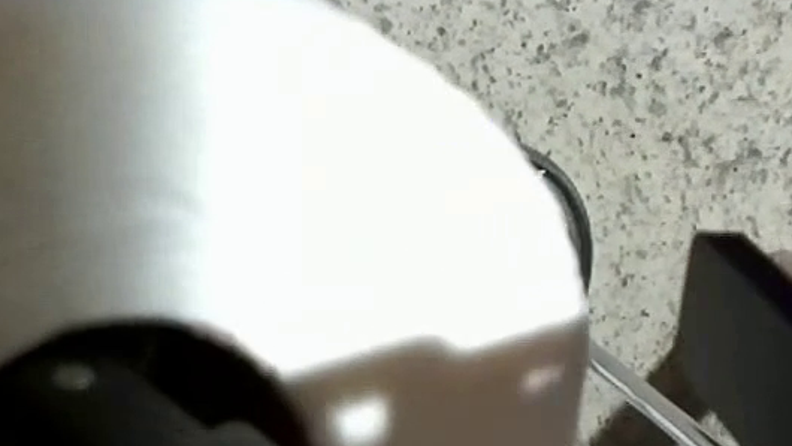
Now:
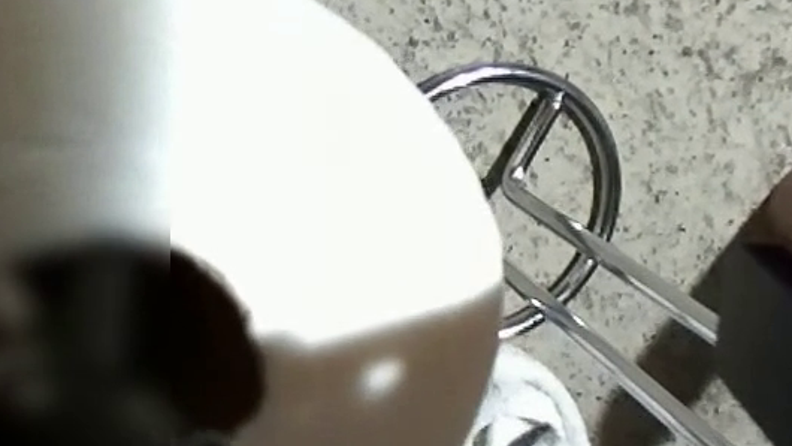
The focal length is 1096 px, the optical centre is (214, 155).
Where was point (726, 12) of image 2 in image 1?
[709, 101]
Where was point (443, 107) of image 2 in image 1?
hidden
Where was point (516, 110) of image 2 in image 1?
hidden
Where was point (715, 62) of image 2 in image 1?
[693, 149]
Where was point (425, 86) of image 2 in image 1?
hidden
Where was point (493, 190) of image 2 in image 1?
hidden
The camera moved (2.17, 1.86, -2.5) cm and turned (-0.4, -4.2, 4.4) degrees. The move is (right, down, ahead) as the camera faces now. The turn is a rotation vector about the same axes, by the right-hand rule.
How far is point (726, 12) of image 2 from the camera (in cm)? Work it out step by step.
In image 1: (709, 101)
Lens distortion: small
Corrected for the turn = (709, 101) rotated by (0.4, 4.2, -4.4) degrees = (803, 49)
Parallax in x = 803 − 726 = 77 px
Pixels from centre = 803 − 214 = 589 px
Depth = (focal length × move right − pixels from centre × move ahead) / parallax = (1096 × 2.17 − 589 × (-2.5)) / 77 = (2378.32 − (-1472.5)) / 77 = 3850.82 / 77 = 50.0 cm
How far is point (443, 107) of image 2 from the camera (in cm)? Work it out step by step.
In image 1: hidden, so can't triangulate
Depth by eye ≈ 47.4 cm
